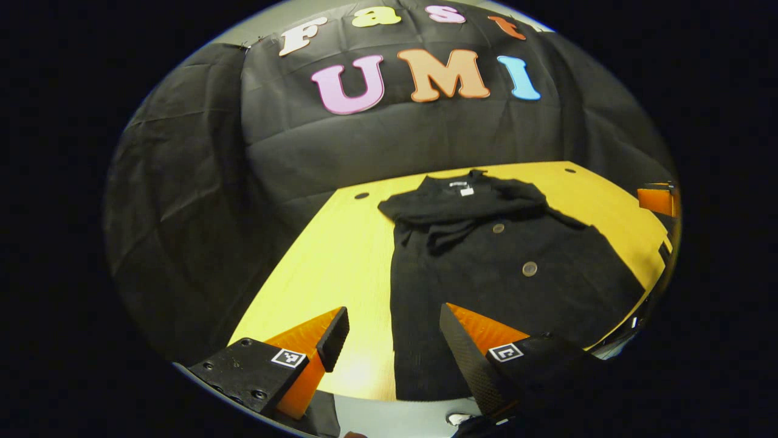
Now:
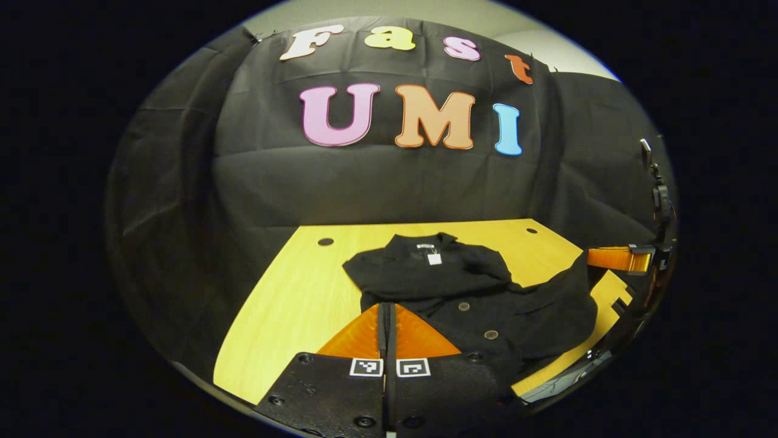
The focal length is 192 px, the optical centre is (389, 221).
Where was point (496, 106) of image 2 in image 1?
[501, 58]
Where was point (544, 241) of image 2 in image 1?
[583, 178]
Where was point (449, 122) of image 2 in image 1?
[459, 75]
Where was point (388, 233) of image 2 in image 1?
[420, 178]
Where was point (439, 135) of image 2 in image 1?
[452, 87]
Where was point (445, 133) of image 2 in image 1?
[459, 85]
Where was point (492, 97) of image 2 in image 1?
[493, 51]
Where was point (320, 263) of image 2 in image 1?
[356, 212]
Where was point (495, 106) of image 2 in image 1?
[499, 58]
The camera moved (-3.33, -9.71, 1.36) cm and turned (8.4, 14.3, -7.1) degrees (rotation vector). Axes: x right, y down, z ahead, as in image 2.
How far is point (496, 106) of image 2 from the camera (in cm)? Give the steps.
Match in image 1: (501, 58)
Lens distortion: too large to triangulate
Depth by eye ≈ 58.7 cm
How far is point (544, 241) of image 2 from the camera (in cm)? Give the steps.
Match in image 1: (583, 178)
Lens distortion: too large to triangulate
Depth by eye ≈ 54.9 cm
